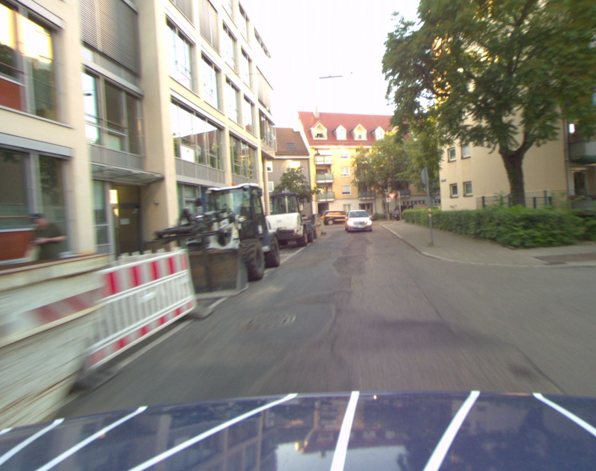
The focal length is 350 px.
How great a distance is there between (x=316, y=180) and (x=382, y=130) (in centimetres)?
1462

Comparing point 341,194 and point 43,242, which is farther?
point 341,194

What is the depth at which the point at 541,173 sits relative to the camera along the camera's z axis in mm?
17568

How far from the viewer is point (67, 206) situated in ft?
32.3

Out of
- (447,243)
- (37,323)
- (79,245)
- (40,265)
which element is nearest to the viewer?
(37,323)

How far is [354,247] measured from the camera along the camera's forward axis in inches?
651

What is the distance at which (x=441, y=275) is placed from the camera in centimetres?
815

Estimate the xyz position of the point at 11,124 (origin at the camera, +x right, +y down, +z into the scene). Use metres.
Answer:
(-5.75, -2.32, 8.28)

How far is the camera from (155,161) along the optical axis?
14238 mm

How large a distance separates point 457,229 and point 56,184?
14.9 metres

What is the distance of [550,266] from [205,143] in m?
15.4

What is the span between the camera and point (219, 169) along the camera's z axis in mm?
19826

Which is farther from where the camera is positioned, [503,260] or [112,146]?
[112,146]

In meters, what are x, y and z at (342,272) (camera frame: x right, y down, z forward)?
(1.28, 0.99, 9.50)

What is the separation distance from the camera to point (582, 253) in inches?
349

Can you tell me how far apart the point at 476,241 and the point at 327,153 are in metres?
42.1

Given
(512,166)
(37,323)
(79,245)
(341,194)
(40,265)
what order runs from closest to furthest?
(37,323)
(40,265)
(79,245)
(512,166)
(341,194)

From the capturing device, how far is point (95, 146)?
41.1ft

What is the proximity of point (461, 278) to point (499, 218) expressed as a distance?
16.1ft

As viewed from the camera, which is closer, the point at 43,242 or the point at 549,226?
the point at 43,242

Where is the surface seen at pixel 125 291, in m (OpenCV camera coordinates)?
(-1.97, 0.65, 4.68)

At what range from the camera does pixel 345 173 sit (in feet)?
180

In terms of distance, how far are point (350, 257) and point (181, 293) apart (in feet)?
25.1
